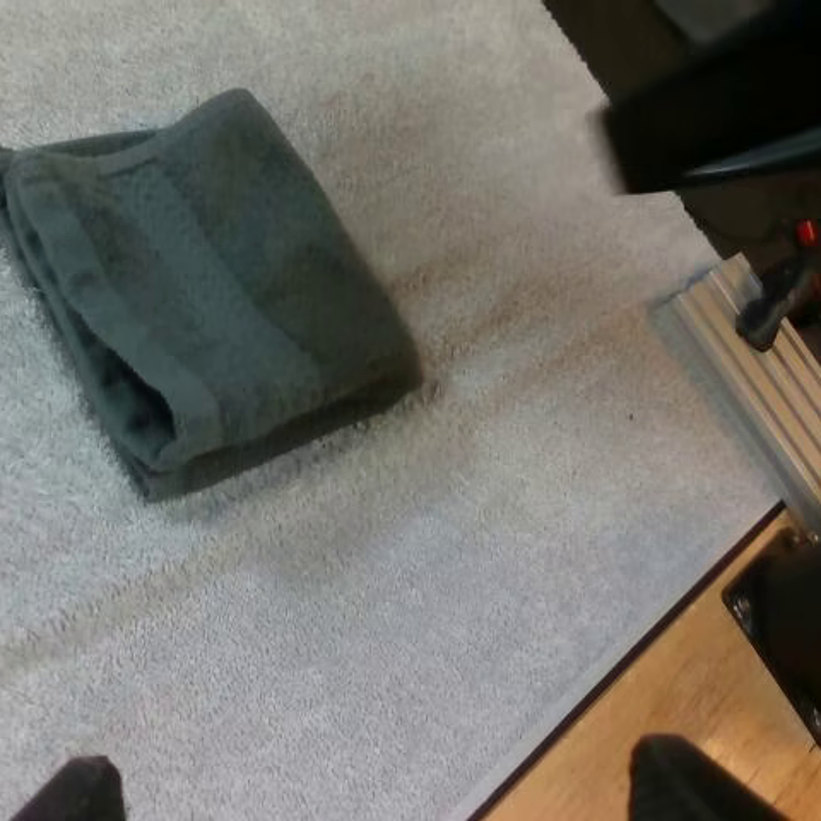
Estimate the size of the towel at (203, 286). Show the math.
True span ~ 14.6 cm
Edges: (118, 134), (293, 448)
Span in the image = sqrt((293 - 118)**2 + (448 - 134)**2) = 359 px
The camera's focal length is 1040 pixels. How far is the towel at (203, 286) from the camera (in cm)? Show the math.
Depth = focal length * true span / span in the image = 1040 * 14.6 / 359 = 42.3 cm
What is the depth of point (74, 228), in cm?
39.4
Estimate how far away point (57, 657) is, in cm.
33.4
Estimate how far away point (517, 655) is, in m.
0.43
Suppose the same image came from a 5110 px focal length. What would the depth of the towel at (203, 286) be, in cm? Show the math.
Depth = focal length * true span / span in the image = 5110 * 14.6 / 359 = 207.8 cm
